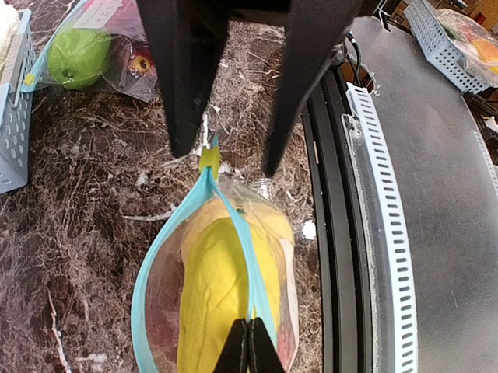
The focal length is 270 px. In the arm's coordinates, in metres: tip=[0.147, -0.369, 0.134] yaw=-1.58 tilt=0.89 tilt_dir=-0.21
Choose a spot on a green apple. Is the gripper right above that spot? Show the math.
Green apple: at (78, 54)
Where the gripper would land: (212, 317)
Error right in the image ≈ -0.151 m
Error up in the image ≈ 0.216 m
Image right, in the arm's axes = (cos(yaw), sin(yaw)) = (cos(-1.58), sin(-1.58)) = (-0.009, -1.000)
Image up, in the arm's axes = (-sin(yaw), cos(yaw)) = (1.000, -0.009)
Move = error right × image right + error up × image up = -0.151 × (-0.009, -1.000) + 0.216 × (1.000, -0.009) = (0.217, 0.149) m
New position = tip + move = (0.147, -0.369) + (0.217, 0.149) = (0.364, -0.220) m
Length of the move = √(0.217² + 0.149²) = 0.263 m
Lined up (within 0.02 m)? 0.263 ≥ 0.02, so no
